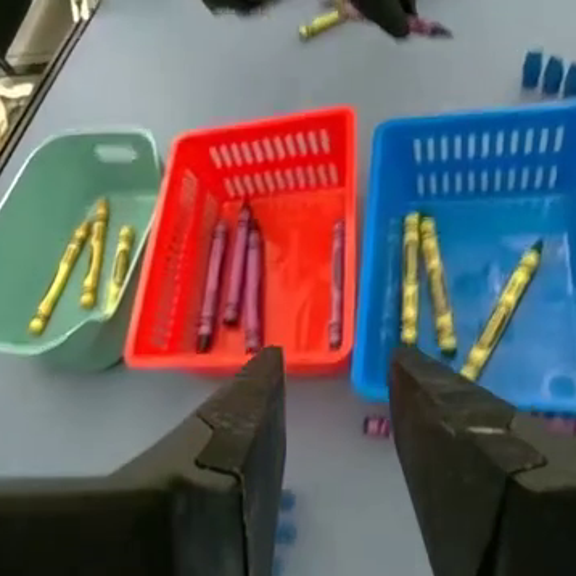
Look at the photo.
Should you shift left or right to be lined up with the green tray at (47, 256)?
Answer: left
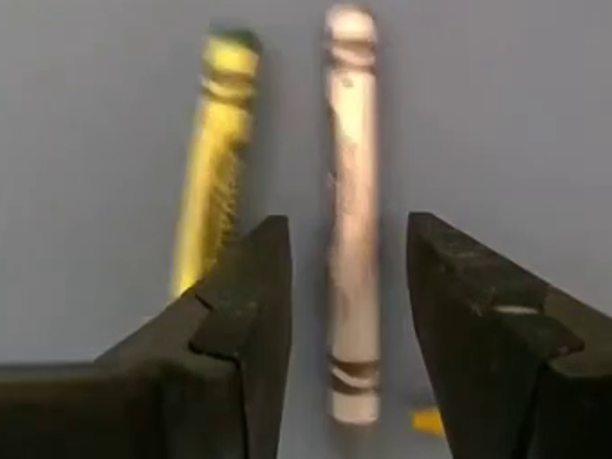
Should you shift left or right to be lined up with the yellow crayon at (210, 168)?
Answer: left
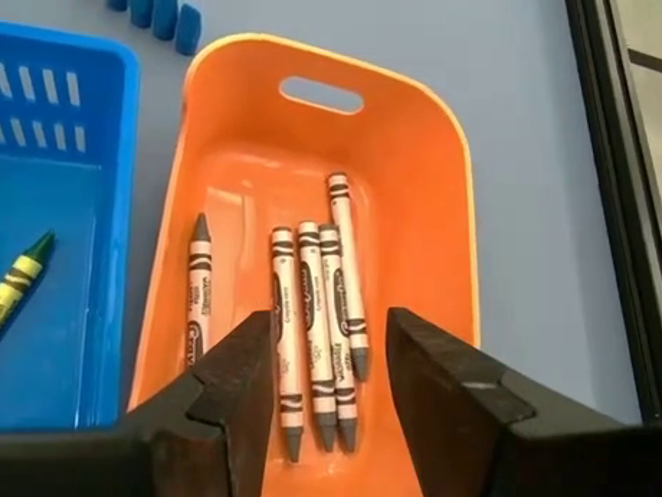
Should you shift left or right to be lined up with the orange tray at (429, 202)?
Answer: right
